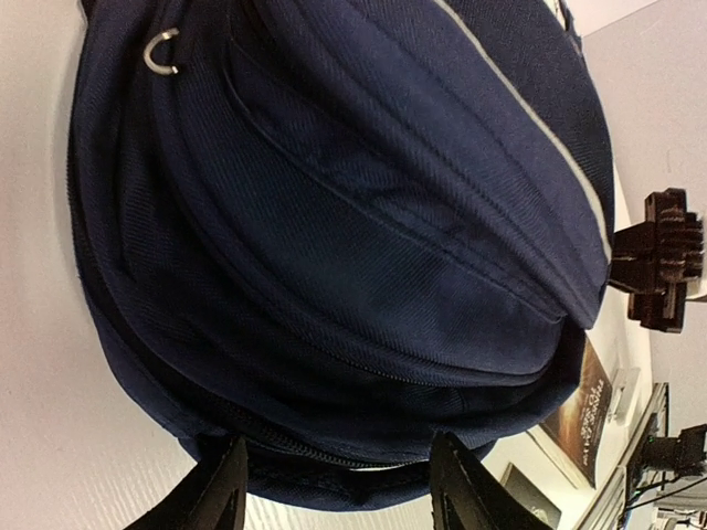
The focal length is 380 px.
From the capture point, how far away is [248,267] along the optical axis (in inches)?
3.90

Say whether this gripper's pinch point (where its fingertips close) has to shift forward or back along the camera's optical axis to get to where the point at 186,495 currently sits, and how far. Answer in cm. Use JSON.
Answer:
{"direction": "back", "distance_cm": 3.4}

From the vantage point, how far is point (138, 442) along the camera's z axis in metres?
0.133

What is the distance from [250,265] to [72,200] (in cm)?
9.0

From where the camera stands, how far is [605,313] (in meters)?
0.421

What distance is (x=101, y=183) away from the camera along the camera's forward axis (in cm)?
11.0

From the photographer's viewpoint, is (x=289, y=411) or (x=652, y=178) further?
(x=652, y=178)

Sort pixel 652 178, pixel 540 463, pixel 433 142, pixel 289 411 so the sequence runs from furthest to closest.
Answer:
pixel 652 178 > pixel 540 463 > pixel 289 411 > pixel 433 142

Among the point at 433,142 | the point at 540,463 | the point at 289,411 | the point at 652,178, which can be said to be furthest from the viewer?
the point at 652,178

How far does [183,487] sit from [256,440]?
2.01 inches

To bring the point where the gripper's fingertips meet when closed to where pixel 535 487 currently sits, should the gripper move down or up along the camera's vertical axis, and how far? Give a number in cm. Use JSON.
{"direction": "down", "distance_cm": 16.5}

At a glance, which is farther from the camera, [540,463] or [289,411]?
[540,463]

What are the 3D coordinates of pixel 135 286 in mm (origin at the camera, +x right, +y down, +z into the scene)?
(-67, 9, 108)

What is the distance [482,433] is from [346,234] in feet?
0.362

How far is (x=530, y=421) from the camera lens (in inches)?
6.33

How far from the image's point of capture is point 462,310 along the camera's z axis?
0.389 ft

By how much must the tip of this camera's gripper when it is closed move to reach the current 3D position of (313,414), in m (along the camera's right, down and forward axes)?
(-0.010, -0.001, 0.021)

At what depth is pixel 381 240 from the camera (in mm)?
103

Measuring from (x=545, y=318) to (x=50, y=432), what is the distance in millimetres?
222

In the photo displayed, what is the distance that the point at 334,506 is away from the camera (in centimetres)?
11.9

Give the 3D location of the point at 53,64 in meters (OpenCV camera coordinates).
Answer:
(-0.149, -0.099, 0.135)

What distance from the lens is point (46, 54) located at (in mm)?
133

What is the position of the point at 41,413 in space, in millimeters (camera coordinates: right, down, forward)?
(-126, 65, 112)

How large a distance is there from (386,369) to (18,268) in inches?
6.08

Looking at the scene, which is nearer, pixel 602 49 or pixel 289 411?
pixel 289 411

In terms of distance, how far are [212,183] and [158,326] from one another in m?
0.049

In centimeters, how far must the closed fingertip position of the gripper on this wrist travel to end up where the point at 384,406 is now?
3.4
